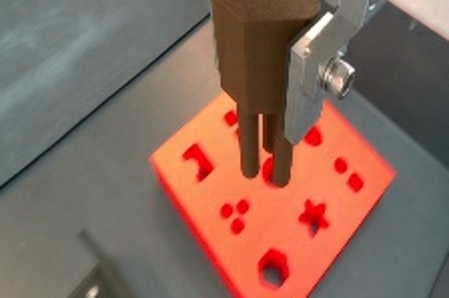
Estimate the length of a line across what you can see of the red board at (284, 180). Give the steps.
Physical span ≈ 23.6 cm
Edge pixels: (207, 253), (348, 122)
Apparent span = √((348 - 207)² + (253 - 122)²) = 192 px
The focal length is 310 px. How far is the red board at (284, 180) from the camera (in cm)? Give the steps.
Distance = focal length × physical span / apparent span = 310 × 23.6 / 192 = 38.1 cm
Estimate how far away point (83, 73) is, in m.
0.485
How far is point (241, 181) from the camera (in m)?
0.403
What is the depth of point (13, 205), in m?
0.431
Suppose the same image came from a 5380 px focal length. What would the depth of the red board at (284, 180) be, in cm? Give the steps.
Distance = focal length × physical span / apparent span = 5380 × 23.6 / 192 = 661.3 cm
